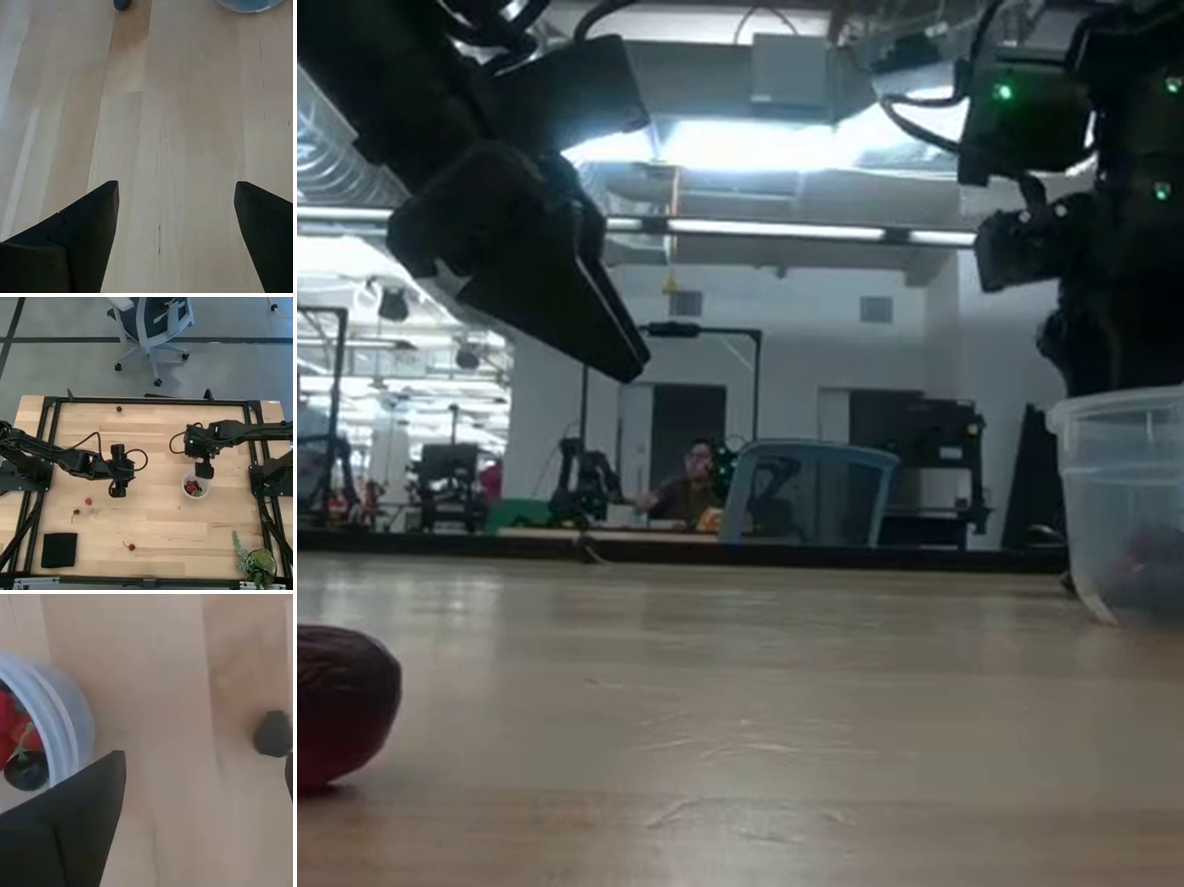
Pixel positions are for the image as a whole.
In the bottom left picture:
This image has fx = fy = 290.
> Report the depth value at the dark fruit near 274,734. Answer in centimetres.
Approx. 17.5 centimeters
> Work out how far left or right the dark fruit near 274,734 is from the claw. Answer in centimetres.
Right 4.8 centimeters
